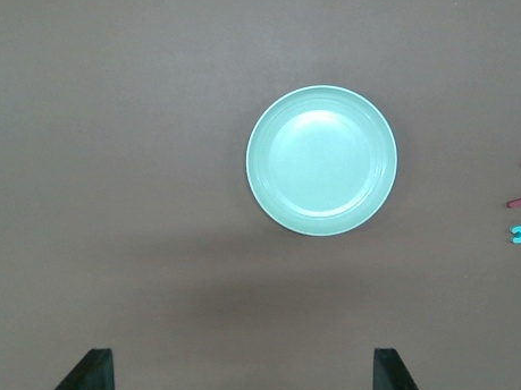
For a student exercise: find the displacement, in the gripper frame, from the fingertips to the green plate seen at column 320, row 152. right: 2.9 inches, then up: 3.1 inches, then forward: 17.1 inches
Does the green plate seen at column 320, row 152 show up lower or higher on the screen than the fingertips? higher
